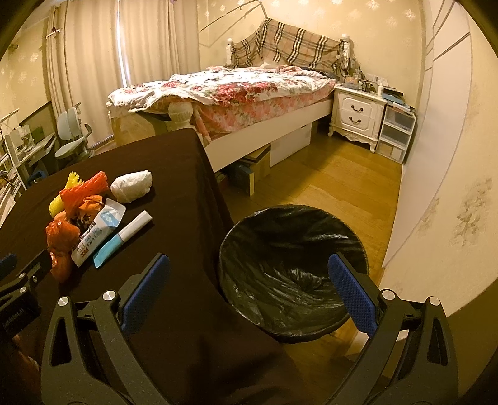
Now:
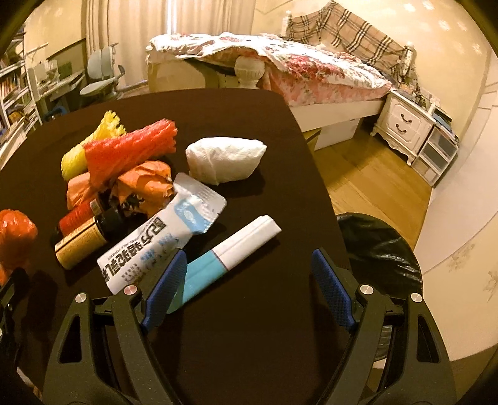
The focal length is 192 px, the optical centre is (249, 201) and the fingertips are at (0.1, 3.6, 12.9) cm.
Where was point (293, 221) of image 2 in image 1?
[164, 211]
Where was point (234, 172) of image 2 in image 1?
[134, 192]
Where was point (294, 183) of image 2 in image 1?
[172, 189]
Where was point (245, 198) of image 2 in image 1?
[141, 206]
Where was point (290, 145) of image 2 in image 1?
[179, 165]
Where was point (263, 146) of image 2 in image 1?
[147, 172]
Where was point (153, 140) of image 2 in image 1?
[94, 184]
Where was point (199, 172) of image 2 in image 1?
[117, 197]
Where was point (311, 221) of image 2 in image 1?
[174, 209]
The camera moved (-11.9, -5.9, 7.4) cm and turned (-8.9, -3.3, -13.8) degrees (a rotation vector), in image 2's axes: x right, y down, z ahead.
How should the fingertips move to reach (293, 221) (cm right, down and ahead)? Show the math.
Match in image 1: (164, 211)
Lens distortion: small
Corrected for the turn = (164, 211) rotated by (8.9, 3.3, 13.8) degrees = (180, 162)
Disparity in x = 180 - 293 = -113 px
Pixels from centre = 180 - 249 = -69 px
Depth = (focal length · move right - pixels from centre · move ahead) / disparity = (192 · (-11.9) - (-69) · 7.4) / (-113) = (-2284.8 - (-510.6)) / (-113) = -1774.2 / (-113) = 15.7 cm
Right of the camera = (x - centre x) · depth / focal length = (293 - 249) · 15.7 / 192 = 3.6 cm
Down from the camera = (y - centre y) · depth / focal length = (221 - 201) · 15.7 / 192 = 1.6 cm
From the fingertips = (right, down, depth) - fingertips = (3.6, 1.6, 15.7) - (0.1, 3.6, 12.9) = (3.5, -2.0, 2.8) cm
Would closing now pinch that exact spot? no
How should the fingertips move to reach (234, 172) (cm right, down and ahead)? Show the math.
Match in image 1: (134, 192)
Lens distortion: too large to triangulate
Depth ≈ 15.4 cm
Right of the camera = (x - centre x) · depth / focal length = (234 - 249) · 15.4 / 192 = -1.2 cm
Down from the camera = (y - centre y) · depth / focal length = (172 - 201) · 15.4 / 192 = -2.3 cm
From the fingertips = (right, down, depth) - fingertips = (-1.2, -2.3, 15.4) - (0.1, 3.6, 12.9) = (-1.3, -5.9, 2.5) cm
Would closing now pinch that exact spot? no
